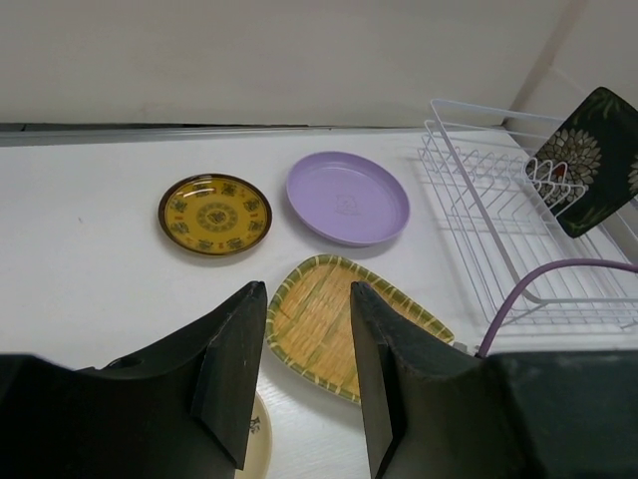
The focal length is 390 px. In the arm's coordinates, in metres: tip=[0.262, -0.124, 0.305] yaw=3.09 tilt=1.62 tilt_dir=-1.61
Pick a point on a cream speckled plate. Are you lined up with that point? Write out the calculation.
Cream speckled plate: pixel (260, 439)
Going straight down, the gripper lands at: (248, 466)
Offset right in the picture ≈ 0.008 m
Offset up in the picture ≈ 0.022 m
Picture right, in the arm's axes = (cos(yaw), sin(yaw)) = (cos(3.09), sin(3.09)) = (-0.999, 0.052)
Picture up, in the arm's axes = (-sin(yaw), cos(yaw)) = (-0.052, -0.999)
Move = offset right · picture right + offset up · picture up = 0.008 · (-0.999, 0.052) + 0.022 · (-0.052, -0.999) = (-0.009, -0.022) m
New position = tip + move = (0.262, -0.124) + (-0.009, -0.022) = (0.253, -0.146) m
Distance to move = √((-0.009)² + (-0.022)²) = 0.024 m
Lined up (within 0.02 m)? 0.024 ≥ 0.02, so no
